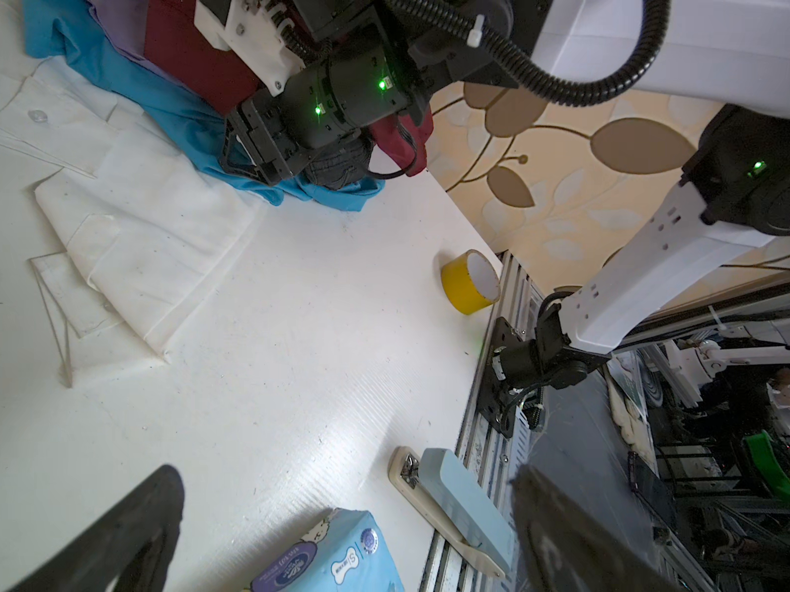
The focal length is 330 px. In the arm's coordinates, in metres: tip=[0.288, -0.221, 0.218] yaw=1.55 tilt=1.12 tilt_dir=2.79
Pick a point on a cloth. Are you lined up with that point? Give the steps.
Cloth: at (61, 31)
Where the gripper would land, going straight down: (189, 505)
Gap right in the picture ≈ -0.192 m
Gap up in the picture ≈ 0.332 m
Picture right, in the arm's axes = (cos(yaw), sin(yaw)) = (cos(1.55), sin(1.55)) = (0.021, 1.000)
Picture up, in the arm's axes = (-sin(yaw), cos(yaw)) = (-1.000, 0.021)
Move = gap right * picture right + gap up * picture up = -0.192 * (0.021, 1.000) + 0.332 * (-1.000, 0.021) = (-0.336, -0.185) m
New position = tip + move = (0.288, -0.221) + (-0.336, -0.185) = (-0.048, -0.406) m
Length of the move = sqrt((-0.336)^2 + (-0.185)^2) = 0.384 m
Lined up (within 0.02 m)? 0.384 >= 0.02, so no
